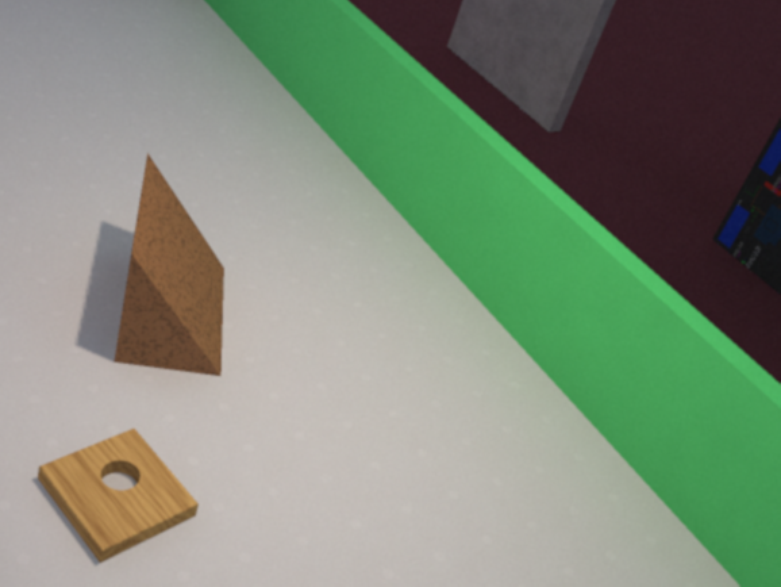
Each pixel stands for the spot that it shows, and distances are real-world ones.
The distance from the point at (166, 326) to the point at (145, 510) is 133 mm.
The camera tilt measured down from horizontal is 35 degrees.
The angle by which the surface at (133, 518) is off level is 0 degrees.
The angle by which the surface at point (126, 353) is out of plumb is 0 degrees.
